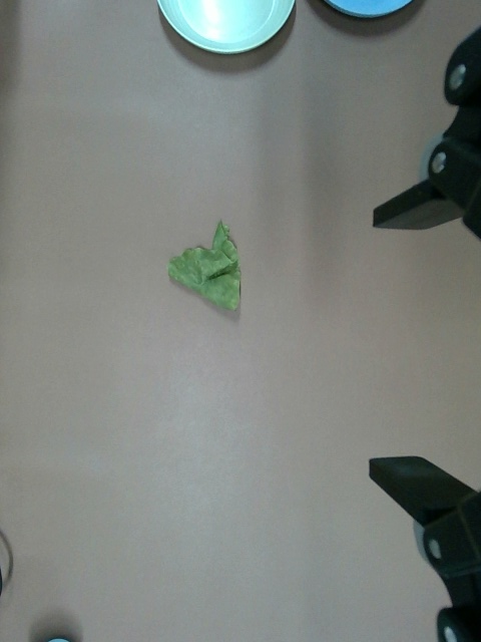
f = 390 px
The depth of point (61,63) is 21.5 inches.
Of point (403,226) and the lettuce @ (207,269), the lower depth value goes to point (403,226).
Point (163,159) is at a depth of 21.8 inches.
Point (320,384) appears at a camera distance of 22.2 inches.
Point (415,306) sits 22.2 inches from the camera.
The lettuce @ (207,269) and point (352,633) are 22.7 inches apart.
